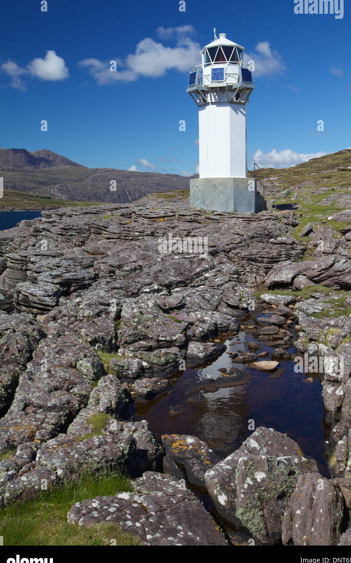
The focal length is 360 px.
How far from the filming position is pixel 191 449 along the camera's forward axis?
13491 millimetres

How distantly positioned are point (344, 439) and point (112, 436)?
25.8ft

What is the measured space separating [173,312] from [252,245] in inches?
615

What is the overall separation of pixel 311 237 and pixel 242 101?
2183 centimetres

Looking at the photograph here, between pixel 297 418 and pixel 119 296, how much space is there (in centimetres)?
1573

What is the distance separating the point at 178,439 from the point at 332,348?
954 centimetres

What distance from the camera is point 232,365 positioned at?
21.0 meters

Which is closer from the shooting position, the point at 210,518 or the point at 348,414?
the point at 210,518

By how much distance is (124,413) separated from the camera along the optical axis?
1582 cm

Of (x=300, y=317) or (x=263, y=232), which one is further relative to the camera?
(x=263, y=232)

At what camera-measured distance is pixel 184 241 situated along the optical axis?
37.9 metres

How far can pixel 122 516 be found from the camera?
9.16m

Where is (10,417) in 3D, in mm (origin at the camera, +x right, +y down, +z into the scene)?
(-5806, 4789, 13099)

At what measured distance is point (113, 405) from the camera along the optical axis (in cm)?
1475

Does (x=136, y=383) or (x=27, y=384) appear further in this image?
(x=136, y=383)

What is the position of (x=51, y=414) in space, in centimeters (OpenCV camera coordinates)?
(-447, 481, 1338)

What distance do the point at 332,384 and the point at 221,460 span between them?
619 cm

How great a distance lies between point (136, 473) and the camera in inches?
470

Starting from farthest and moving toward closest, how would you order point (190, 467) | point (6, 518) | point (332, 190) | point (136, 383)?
point (332, 190), point (136, 383), point (190, 467), point (6, 518)

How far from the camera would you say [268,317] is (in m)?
26.7

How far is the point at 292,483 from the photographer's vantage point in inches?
404

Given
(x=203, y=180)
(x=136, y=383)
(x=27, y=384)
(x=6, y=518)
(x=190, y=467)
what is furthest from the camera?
(x=203, y=180)

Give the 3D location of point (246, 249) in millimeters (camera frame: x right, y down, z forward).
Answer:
(7293, -3273, 37037)
